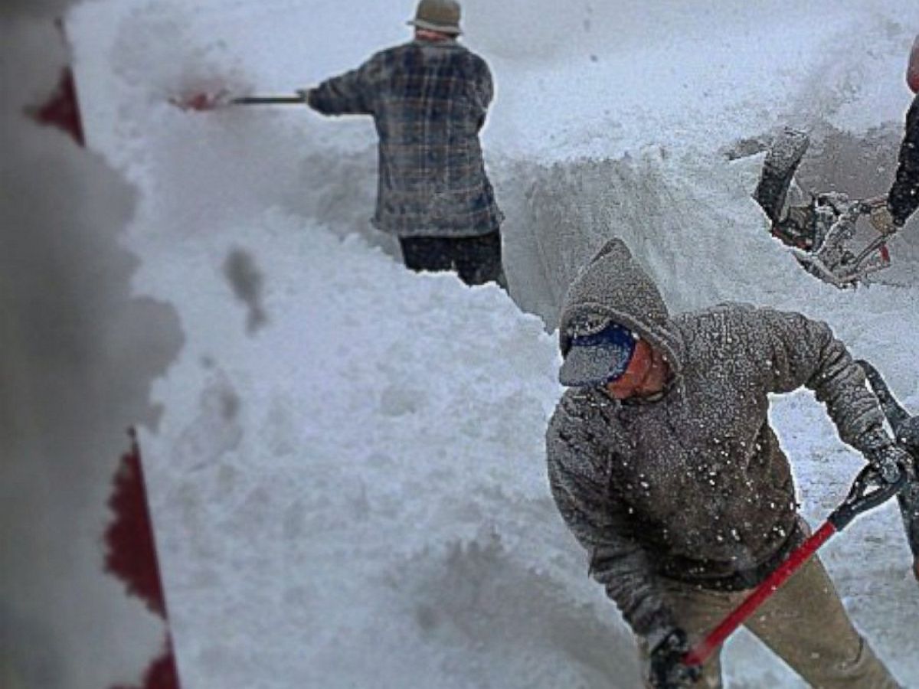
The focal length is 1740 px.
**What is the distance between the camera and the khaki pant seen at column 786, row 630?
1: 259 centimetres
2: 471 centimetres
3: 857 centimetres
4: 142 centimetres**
2: 471 centimetres

